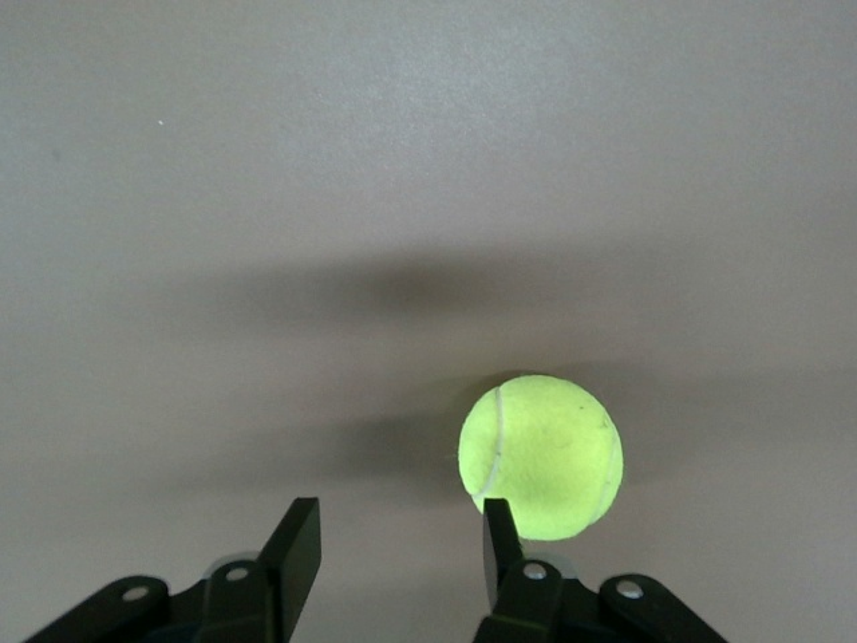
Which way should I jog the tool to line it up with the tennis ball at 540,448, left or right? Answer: right
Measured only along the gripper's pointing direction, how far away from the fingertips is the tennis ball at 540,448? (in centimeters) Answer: 3 centimeters
